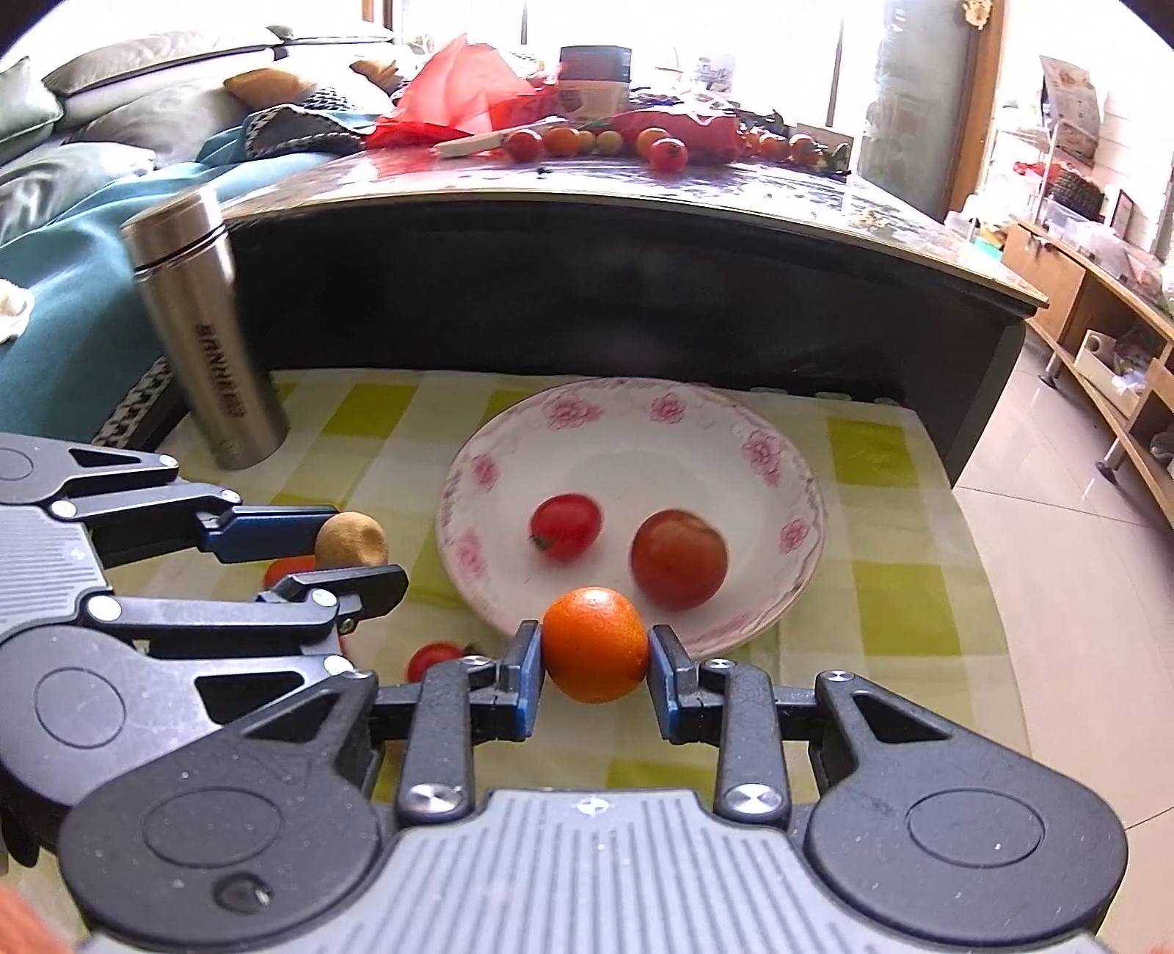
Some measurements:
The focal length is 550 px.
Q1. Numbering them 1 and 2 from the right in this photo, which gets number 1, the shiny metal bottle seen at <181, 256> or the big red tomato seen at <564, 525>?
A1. the big red tomato

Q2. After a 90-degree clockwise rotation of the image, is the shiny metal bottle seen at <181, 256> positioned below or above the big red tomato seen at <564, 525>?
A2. above

